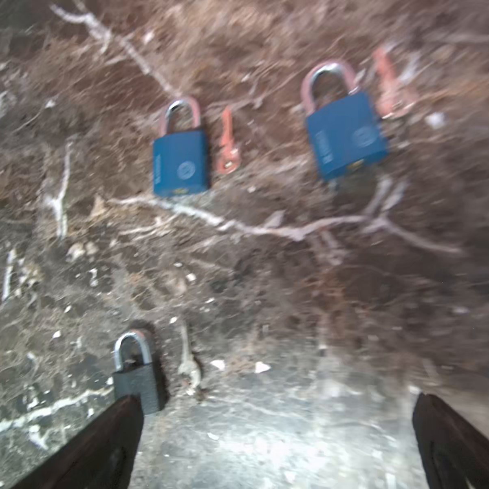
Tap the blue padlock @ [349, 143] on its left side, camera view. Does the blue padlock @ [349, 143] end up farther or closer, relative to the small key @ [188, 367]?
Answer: Farther.
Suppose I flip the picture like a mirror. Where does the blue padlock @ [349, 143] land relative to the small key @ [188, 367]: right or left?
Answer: Left.
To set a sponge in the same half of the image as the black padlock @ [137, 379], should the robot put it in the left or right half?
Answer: Left.
